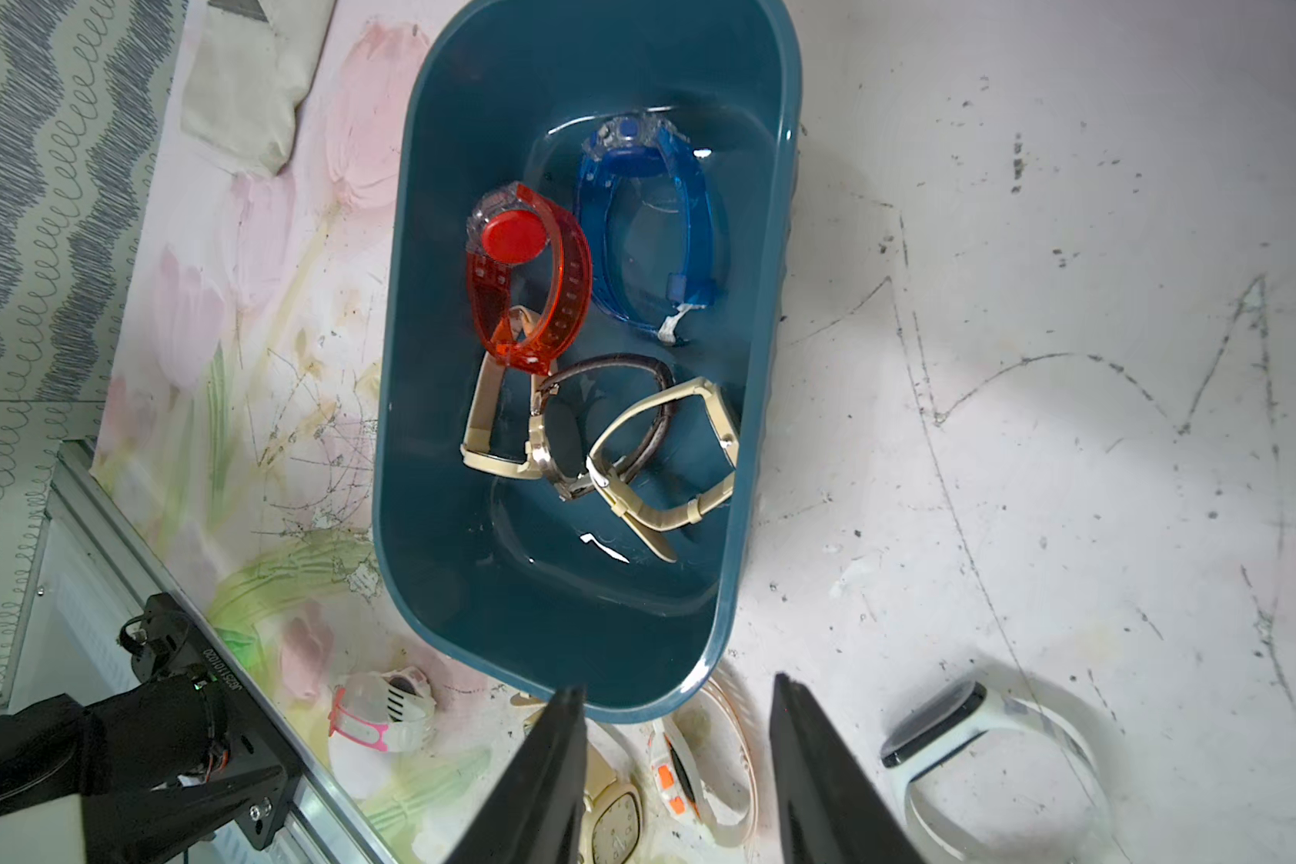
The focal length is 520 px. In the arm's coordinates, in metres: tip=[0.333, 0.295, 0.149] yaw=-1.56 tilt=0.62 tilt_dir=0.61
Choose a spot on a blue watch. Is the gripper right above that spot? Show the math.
Blue watch: at (636, 147)
Going straight down, the gripper lands at: (794, 564)
Gap right in the image ≈ -0.055 m
Gap up in the image ≈ 0.158 m
Image right, in the arm's axes = (cos(yaw), sin(yaw)) = (cos(-1.56), sin(-1.56)) = (0.011, -1.000)
Image up, in the arm's axes = (-sin(yaw), cos(yaw)) = (1.000, 0.011)
Move = gap right * image right + gap up * image up = -0.055 * (0.011, -1.000) + 0.158 * (1.000, 0.011) = (0.157, 0.057) m
Goal = tip + move = (0.333, 0.295) + (0.157, 0.057) = (0.490, 0.352) m
Length of the move = sqrt(0.157^2 + 0.057^2) = 0.167 m
Lined up (within 0.02 m)? 0.167 >= 0.02, so no
